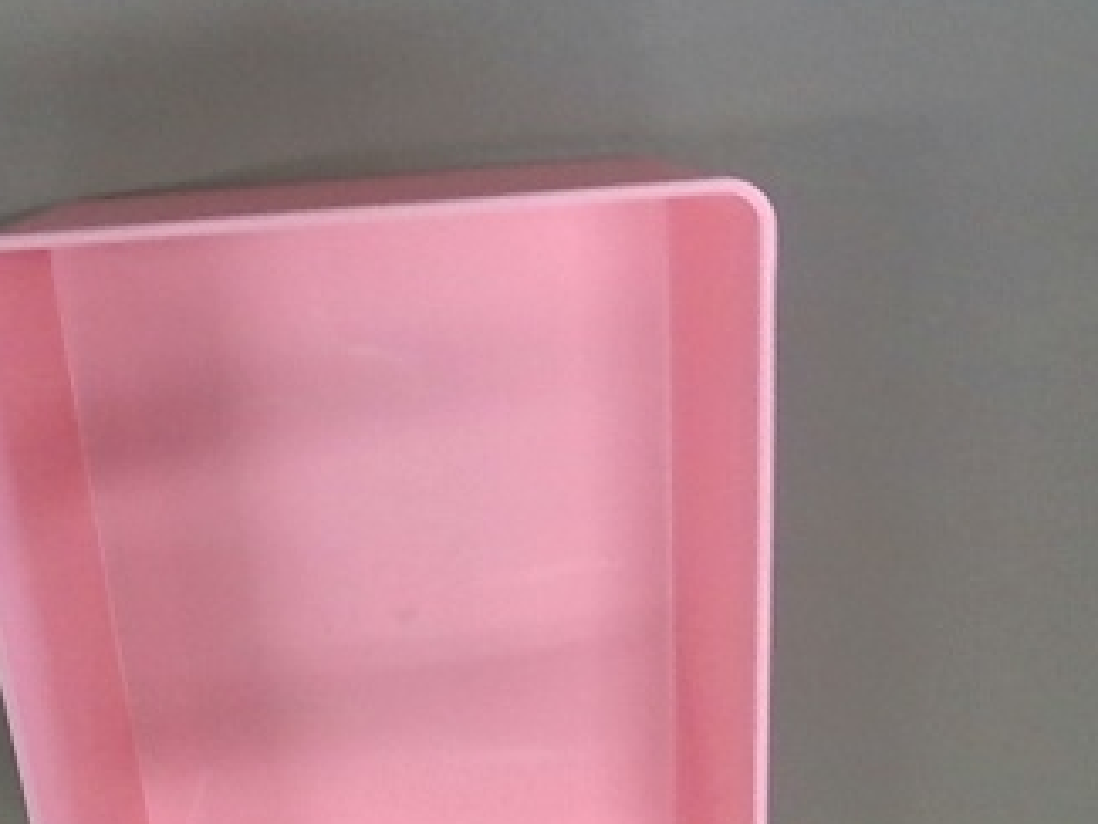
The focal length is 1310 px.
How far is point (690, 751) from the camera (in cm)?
51.9
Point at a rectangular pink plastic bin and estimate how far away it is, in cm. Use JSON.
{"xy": [366, 484], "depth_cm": 49.6}
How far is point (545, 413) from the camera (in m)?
0.488
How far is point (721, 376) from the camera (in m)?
0.424
